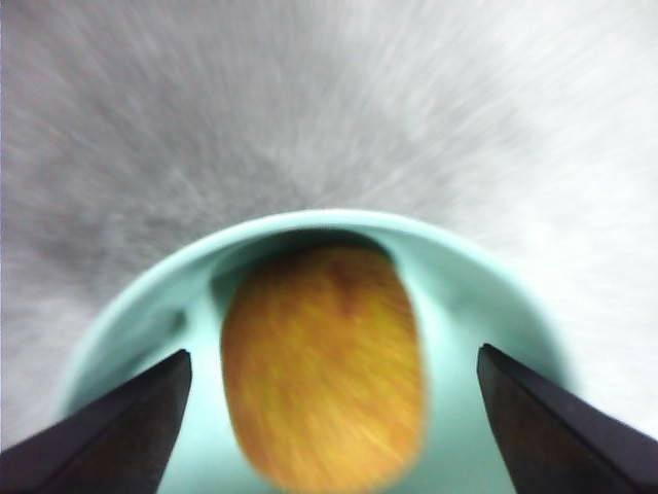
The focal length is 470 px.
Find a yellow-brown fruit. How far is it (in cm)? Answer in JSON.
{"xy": [324, 360], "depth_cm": 11.4}
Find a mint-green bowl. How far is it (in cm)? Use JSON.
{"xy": [483, 298], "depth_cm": 15.6}
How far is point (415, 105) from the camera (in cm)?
14.5
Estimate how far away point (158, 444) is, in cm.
10.4
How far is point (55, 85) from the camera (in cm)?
13.4
